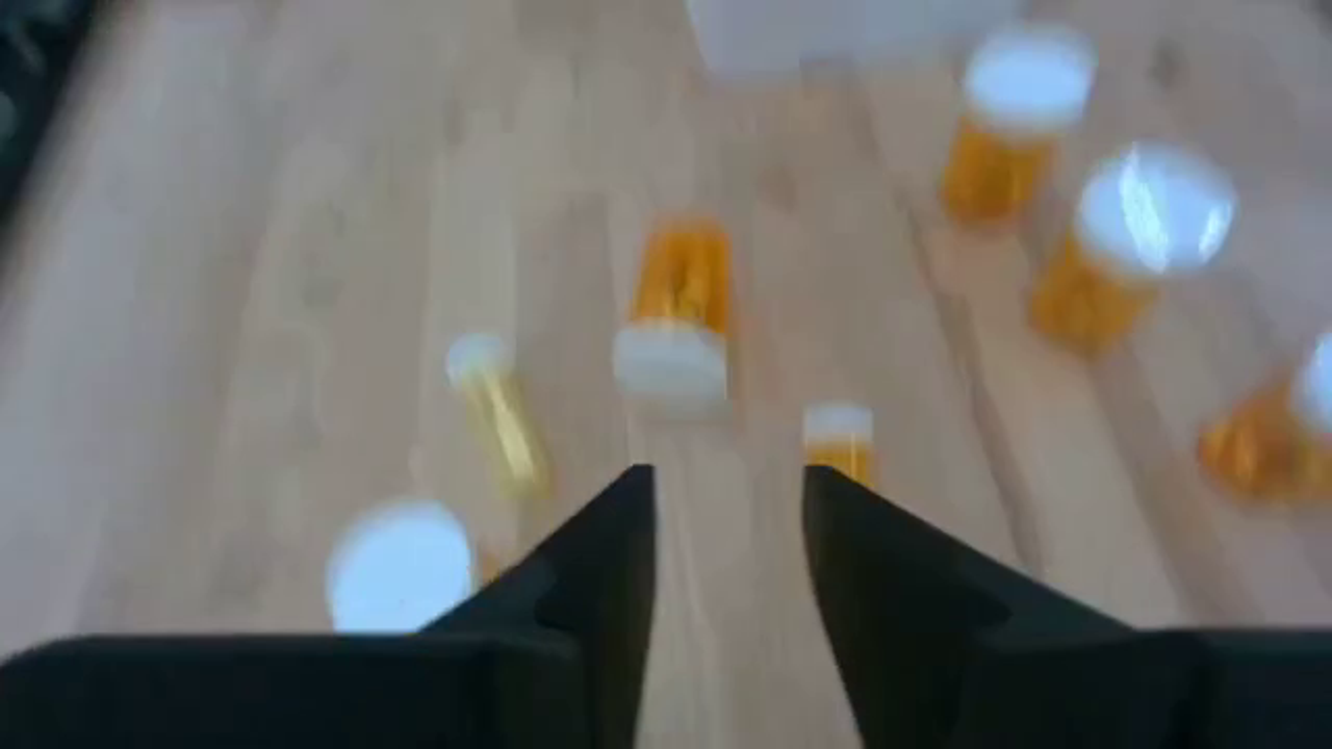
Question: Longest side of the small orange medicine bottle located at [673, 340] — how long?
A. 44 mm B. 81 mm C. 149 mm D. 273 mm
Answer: B

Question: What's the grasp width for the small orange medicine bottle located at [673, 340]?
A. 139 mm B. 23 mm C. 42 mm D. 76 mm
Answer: C

